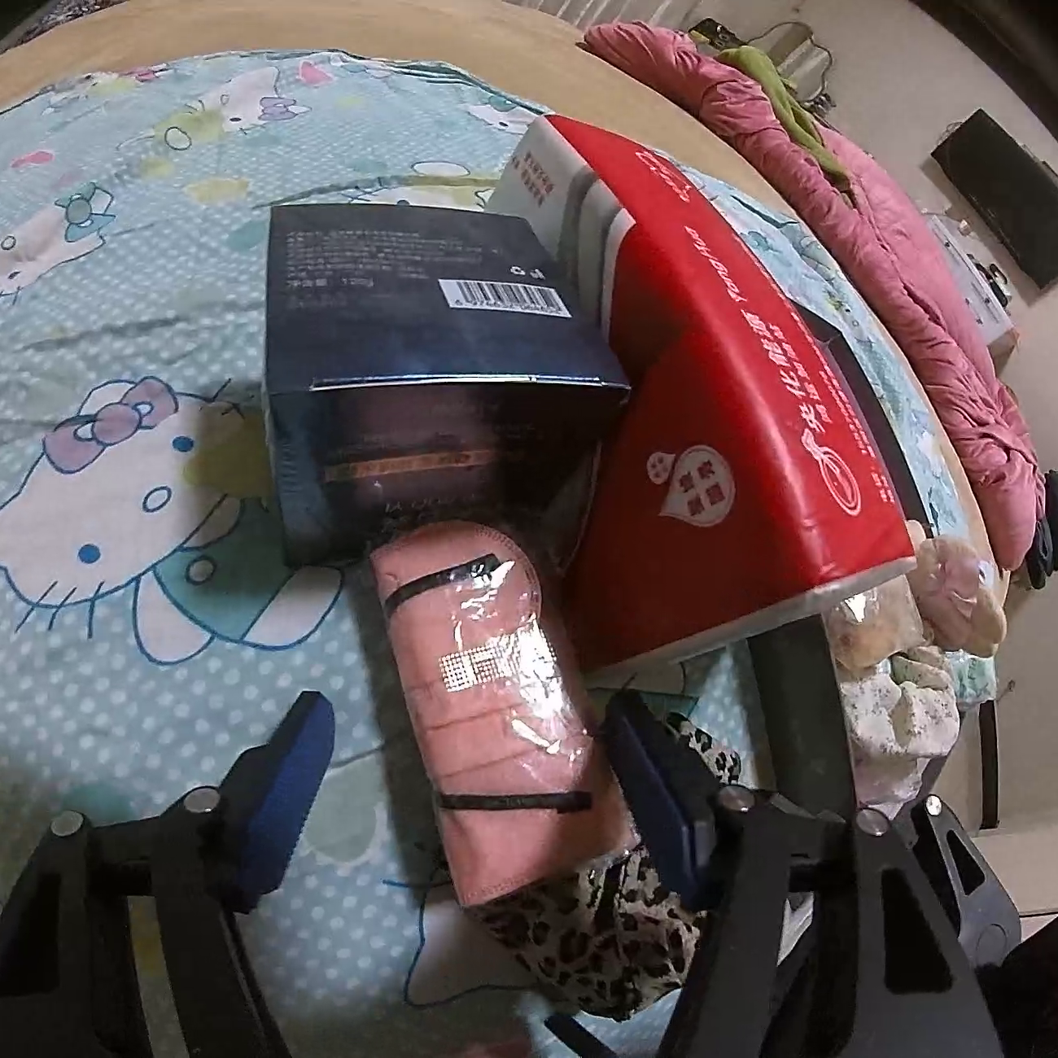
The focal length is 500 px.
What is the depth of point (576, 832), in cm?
10.1
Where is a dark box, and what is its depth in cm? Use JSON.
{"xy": [435, 369], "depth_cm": 8.6}
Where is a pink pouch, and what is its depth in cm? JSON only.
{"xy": [530, 802], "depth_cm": 10.2}
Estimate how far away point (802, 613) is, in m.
0.080
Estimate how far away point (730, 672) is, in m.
0.172
